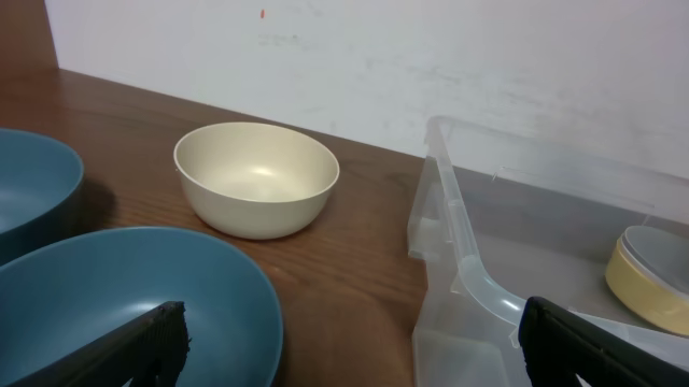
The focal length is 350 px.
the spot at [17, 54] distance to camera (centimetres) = 53.4
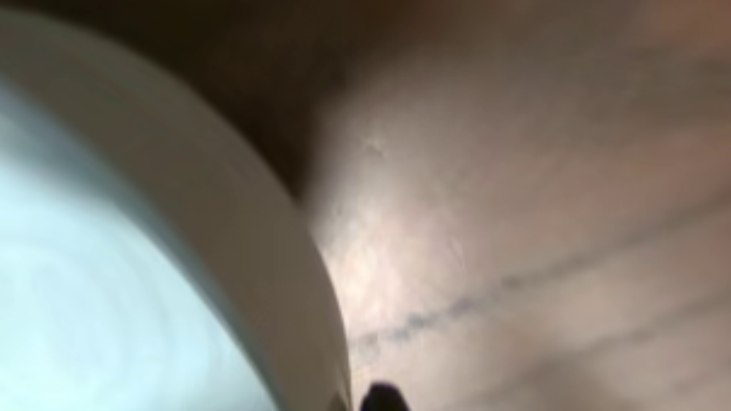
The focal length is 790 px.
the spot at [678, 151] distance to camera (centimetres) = 13.7
